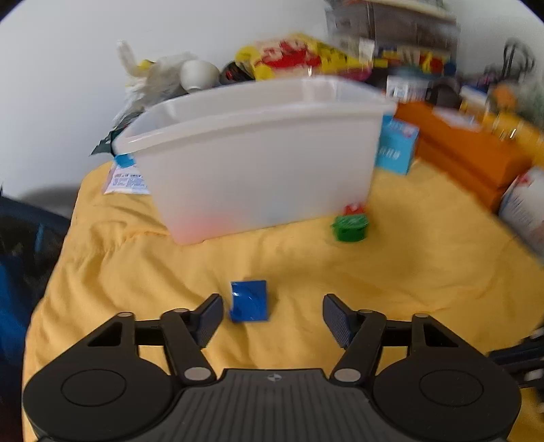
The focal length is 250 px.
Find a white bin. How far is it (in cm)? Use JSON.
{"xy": [237, 158], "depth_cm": 21.9}
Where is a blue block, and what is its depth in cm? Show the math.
Position in the image: (250, 306)
Edges: (247, 281), (249, 321)
Apparent size = sqrt((249 - 247)**2 + (321 - 281)**2) = 40 px
Actual size ~ 3.4 cm
Depth = focal length * actual size / apparent size = 250 * 3.4 / 40 = 21.2 cm
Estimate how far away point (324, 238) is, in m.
0.271
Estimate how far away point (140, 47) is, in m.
0.453
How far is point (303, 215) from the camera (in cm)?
28.5
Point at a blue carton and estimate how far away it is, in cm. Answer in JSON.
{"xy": [399, 135], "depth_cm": 33.6}
